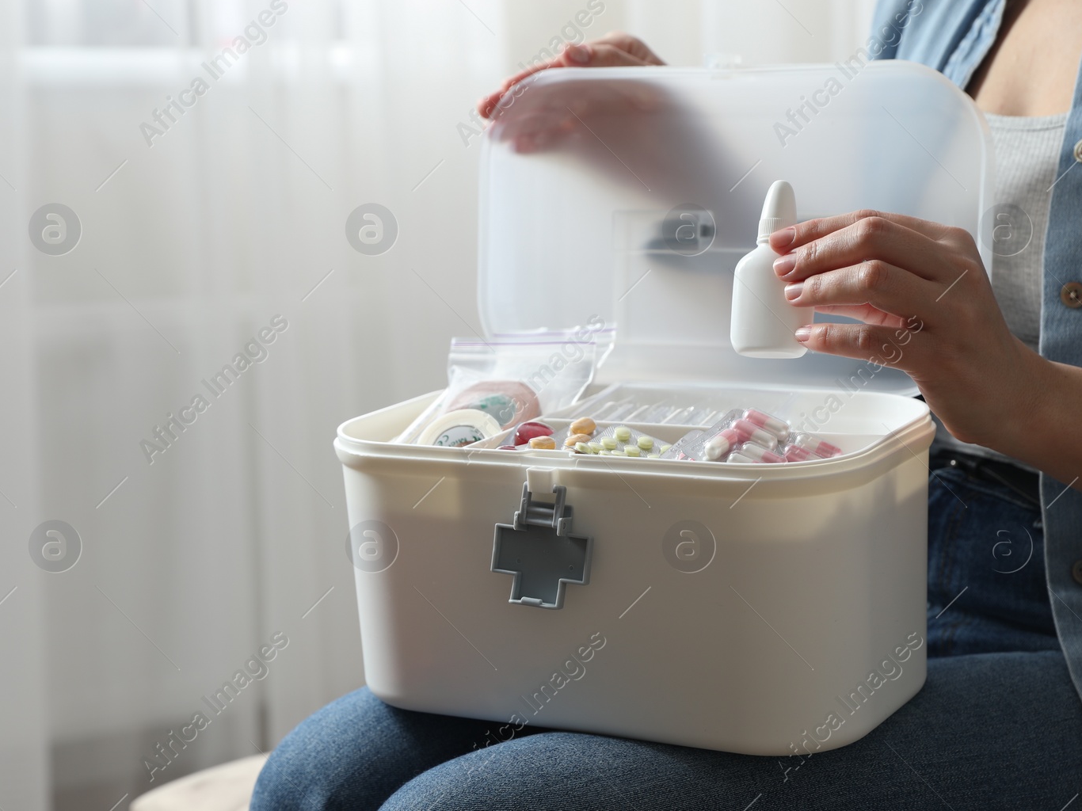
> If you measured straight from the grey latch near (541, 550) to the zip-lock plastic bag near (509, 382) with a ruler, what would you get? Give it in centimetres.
Approx. 18.6cm
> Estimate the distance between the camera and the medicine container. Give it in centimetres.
Approx. 68.0cm
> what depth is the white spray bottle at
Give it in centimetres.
Approx. 73.6cm
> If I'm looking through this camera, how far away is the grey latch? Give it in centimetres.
Approx. 70.1cm
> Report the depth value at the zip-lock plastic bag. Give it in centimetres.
Approx. 86.7cm
